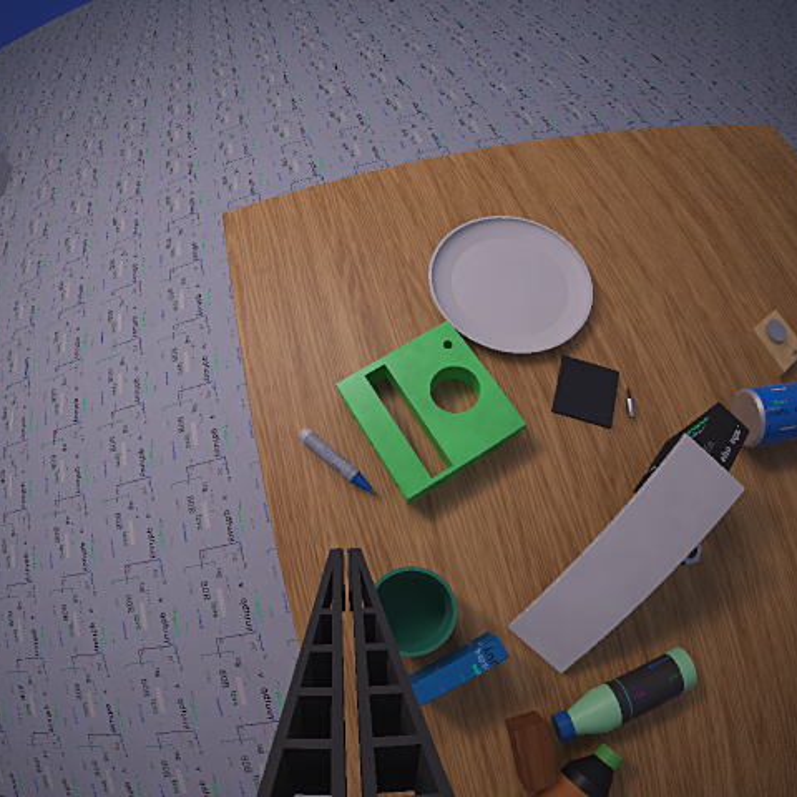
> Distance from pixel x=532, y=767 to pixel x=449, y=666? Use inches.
around 5.1 inches
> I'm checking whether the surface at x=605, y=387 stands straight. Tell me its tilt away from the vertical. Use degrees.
around 90 deg
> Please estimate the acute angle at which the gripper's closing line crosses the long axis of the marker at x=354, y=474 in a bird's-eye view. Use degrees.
around 43 deg
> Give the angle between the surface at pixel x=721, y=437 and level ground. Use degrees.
around 0 deg
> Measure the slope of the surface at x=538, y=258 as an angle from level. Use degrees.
around 1 deg
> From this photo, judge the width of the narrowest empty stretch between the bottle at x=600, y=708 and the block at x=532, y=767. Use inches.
around 0.5 inches
